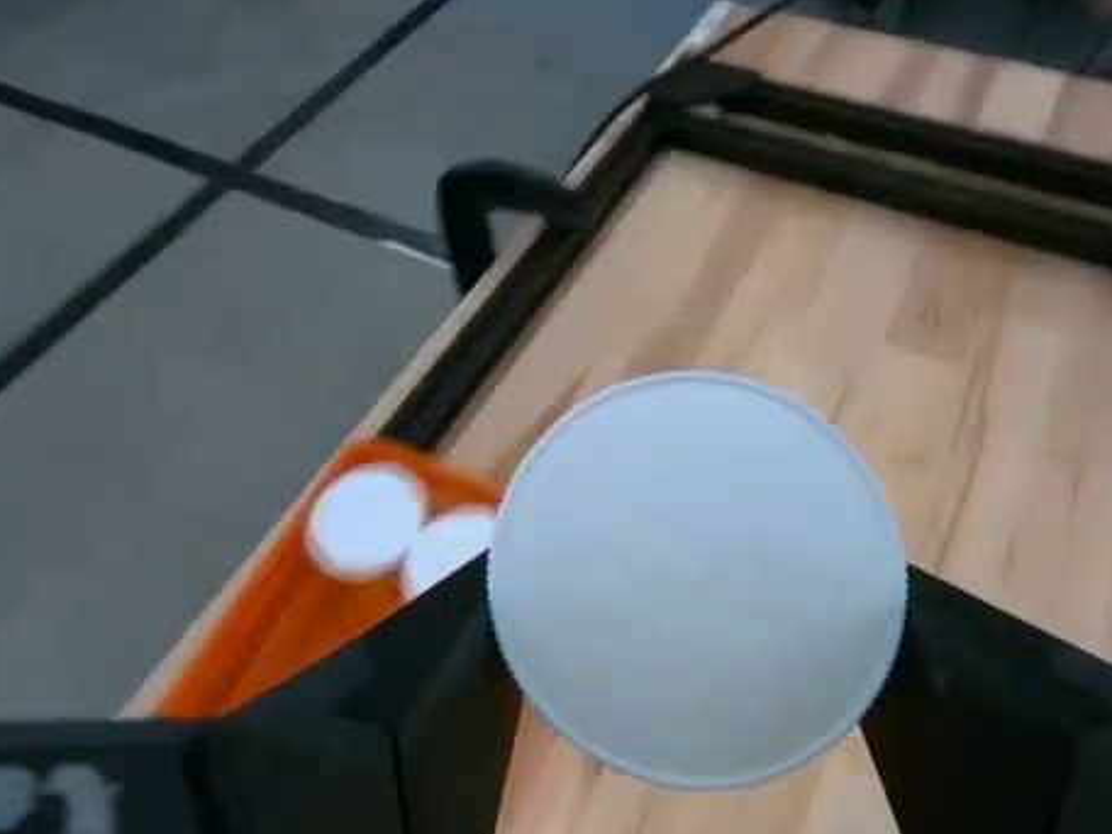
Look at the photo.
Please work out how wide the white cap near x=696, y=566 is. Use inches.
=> About 1.7 in.
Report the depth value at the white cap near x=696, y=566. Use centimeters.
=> About 8.2 cm.
